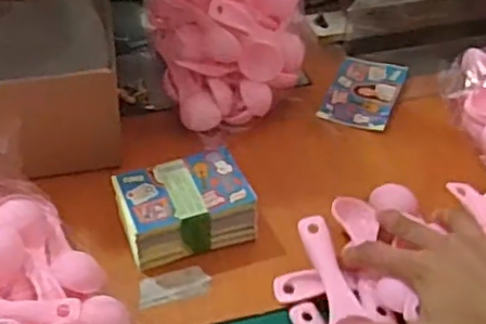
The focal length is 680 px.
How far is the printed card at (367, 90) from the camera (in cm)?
63.3
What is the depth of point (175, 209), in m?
0.495
